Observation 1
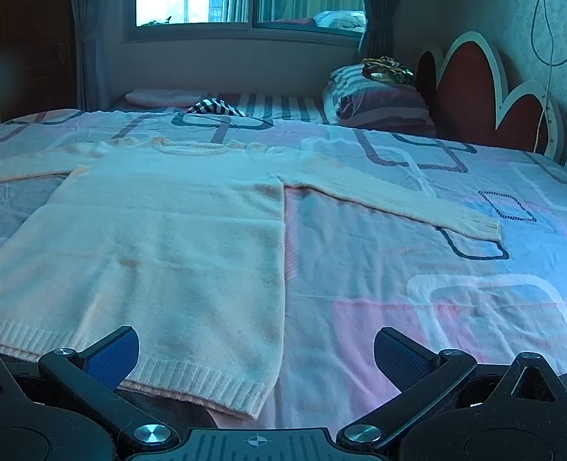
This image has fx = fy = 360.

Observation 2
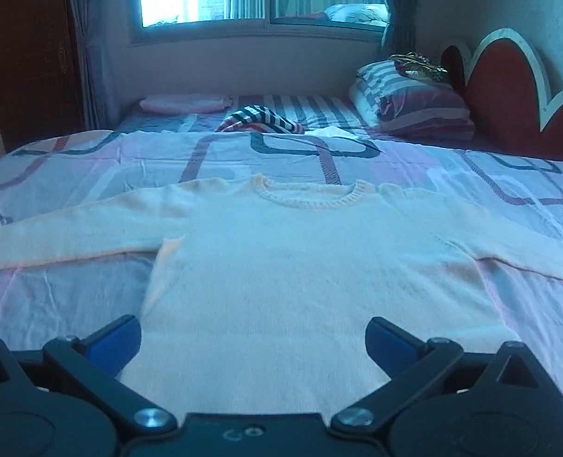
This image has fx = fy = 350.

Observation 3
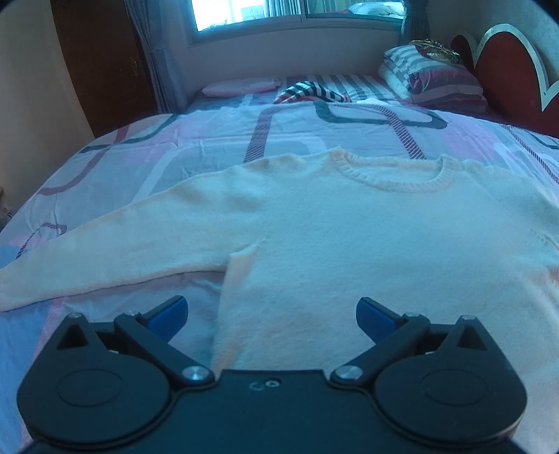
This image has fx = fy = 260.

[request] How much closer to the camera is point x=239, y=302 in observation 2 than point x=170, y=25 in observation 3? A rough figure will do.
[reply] 102cm.
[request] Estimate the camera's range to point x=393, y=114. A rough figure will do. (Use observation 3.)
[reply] About 41cm.
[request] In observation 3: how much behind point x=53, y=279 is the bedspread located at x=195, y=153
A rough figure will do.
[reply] About 15cm.
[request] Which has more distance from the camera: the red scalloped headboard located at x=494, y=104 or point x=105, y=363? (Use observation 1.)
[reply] The red scalloped headboard located at x=494, y=104.
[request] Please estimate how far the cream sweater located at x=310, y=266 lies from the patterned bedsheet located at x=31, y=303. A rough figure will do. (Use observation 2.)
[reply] About 31cm.
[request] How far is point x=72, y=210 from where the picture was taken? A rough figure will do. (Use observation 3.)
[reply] About 31cm.
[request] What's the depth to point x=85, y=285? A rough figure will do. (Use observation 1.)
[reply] About 33cm.
